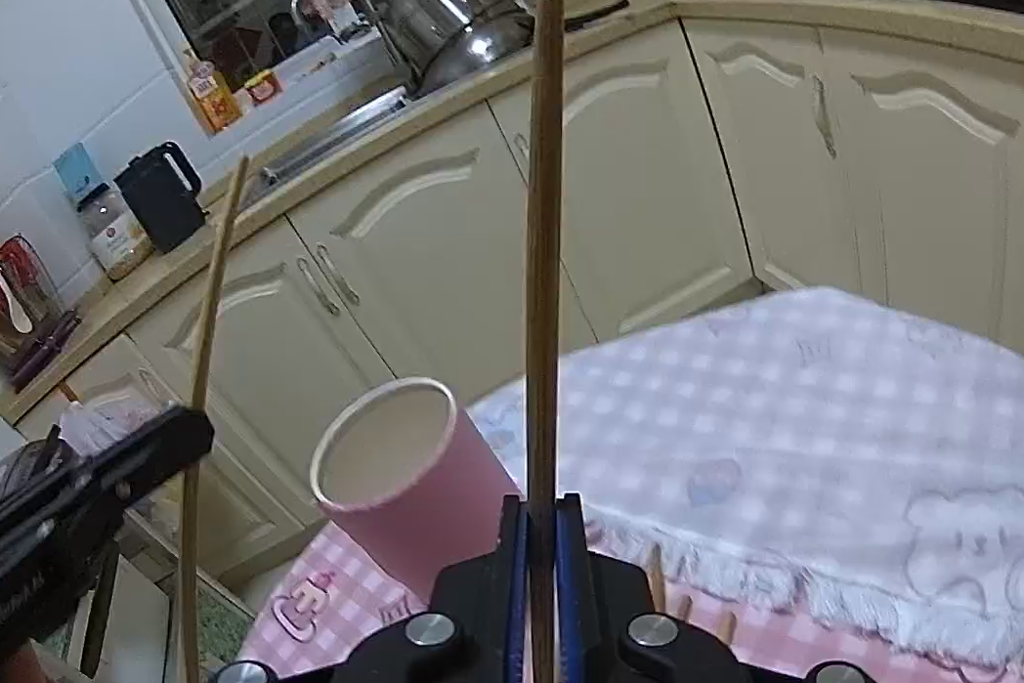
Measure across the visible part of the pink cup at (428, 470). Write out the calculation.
True size ~ 7.6 cm
Edge pixels: (345, 532), (480, 433)
Apparent size = sqrt((480 - 345)**2 + (532 - 433)**2) = 167 px
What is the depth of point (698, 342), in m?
0.39
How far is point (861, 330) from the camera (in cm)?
33.4
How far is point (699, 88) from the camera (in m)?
1.14
